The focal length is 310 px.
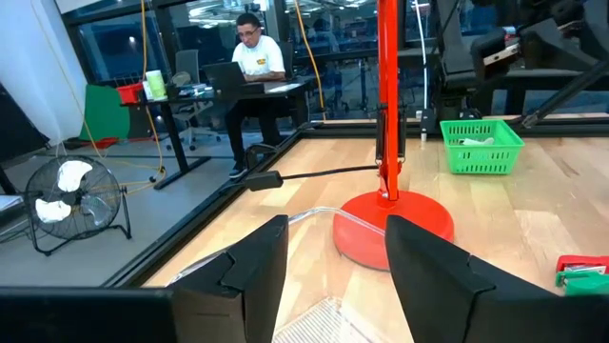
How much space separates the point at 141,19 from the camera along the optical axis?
143.34 inches

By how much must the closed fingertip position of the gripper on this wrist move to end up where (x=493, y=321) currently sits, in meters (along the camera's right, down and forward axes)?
(0.022, 0.006, -0.057)

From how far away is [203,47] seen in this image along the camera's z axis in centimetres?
355.4

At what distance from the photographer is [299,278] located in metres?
0.355

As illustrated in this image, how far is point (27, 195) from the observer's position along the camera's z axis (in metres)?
2.002

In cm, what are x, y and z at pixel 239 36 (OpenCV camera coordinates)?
(-53.2, -107.9, 240.4)

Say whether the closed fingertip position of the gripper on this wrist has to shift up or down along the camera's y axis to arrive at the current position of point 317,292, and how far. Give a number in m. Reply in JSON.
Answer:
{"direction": "down", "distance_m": 0.109}

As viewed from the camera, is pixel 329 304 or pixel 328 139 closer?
pixel 329 304

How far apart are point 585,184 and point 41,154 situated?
15.946 feet

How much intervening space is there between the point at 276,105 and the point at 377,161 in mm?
2211

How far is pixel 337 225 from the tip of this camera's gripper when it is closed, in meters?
0.303

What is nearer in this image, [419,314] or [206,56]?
[419,314]

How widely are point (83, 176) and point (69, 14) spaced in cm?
292.0

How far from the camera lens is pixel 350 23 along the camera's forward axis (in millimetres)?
3261

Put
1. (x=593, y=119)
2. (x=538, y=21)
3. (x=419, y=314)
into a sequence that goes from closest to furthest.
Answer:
(x=419, y=314)
(x=538, y=21)
(x=593, y=119)

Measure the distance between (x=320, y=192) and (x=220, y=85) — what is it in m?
2.000

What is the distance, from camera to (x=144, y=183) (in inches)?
115.94

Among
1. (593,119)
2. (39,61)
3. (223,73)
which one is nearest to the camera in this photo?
(593,119)

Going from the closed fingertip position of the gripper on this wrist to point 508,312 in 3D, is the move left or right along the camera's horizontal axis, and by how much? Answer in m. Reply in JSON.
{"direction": "right", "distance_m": 0.023}

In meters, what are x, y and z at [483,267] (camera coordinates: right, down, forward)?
(0.039, 0.021, 0.068)

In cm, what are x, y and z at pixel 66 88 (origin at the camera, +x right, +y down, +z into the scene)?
(-288.4, -103.2, 364.4)

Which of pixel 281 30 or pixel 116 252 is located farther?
pixel 281 30

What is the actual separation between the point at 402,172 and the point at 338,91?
10.003 feet

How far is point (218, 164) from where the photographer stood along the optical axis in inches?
129.76

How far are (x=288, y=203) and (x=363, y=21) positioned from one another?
10.646 feet

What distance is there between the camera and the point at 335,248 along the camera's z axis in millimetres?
399

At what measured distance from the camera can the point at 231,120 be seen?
8.581 feet
